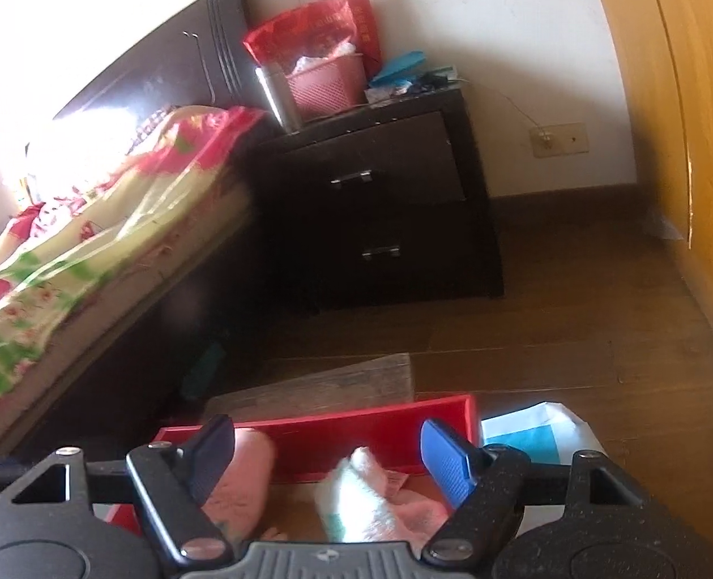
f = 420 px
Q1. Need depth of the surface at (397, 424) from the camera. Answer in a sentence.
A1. The depth is 29.2 cm.

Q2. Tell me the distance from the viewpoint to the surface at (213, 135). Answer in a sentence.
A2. I'd estimate 95.8 cm.

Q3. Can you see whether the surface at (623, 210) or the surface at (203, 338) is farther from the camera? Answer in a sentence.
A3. The surface at (623, 210) is further away.

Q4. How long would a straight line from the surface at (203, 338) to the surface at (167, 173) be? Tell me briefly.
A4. Somewhere around 41.4 cm.

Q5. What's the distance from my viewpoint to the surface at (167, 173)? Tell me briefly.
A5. Maybe 91.2 cm.

